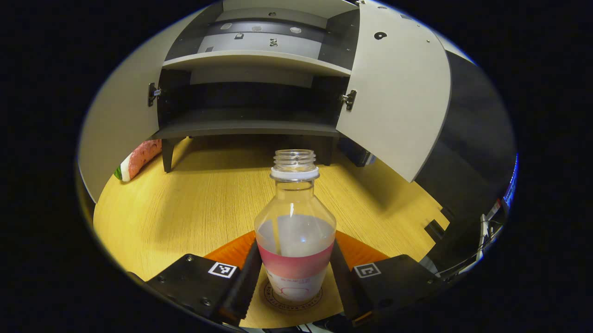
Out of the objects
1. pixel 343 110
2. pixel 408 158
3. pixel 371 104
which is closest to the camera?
pixel 408 158

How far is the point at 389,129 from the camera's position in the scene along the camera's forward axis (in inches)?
8.34

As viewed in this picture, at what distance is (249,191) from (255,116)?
208 millimetres

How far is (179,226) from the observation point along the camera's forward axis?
171 millimetres

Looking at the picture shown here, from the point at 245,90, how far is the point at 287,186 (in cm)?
49.3

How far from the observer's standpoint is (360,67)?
0.24m

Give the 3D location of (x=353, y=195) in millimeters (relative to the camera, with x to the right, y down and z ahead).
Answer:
(131, 69, 314)

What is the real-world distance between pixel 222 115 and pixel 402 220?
20.52 inches

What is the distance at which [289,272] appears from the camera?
81 millimetres

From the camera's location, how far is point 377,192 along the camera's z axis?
0.34 m

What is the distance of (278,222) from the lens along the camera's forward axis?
8.9 cm

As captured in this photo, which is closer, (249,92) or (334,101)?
(334,101)

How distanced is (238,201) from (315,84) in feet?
1.65

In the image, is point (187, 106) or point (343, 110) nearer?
point (343, 110)

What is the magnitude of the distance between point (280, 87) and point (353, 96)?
11.82 inches

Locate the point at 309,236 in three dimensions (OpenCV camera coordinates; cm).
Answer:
(0.8, 4.8, 8.4)

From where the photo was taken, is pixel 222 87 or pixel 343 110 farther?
pixel 222 87

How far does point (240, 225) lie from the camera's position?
0.688 feet

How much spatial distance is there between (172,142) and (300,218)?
0.33 m

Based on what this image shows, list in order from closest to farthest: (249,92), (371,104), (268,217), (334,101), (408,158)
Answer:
(268,217)
(408,158)
(371,104)
(334,101)
(249,92)

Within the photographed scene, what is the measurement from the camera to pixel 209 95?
381 mm

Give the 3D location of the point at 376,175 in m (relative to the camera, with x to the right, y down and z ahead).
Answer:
(0.245, 0.024, 0.402)

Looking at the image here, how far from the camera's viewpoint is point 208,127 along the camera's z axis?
0.780 feet
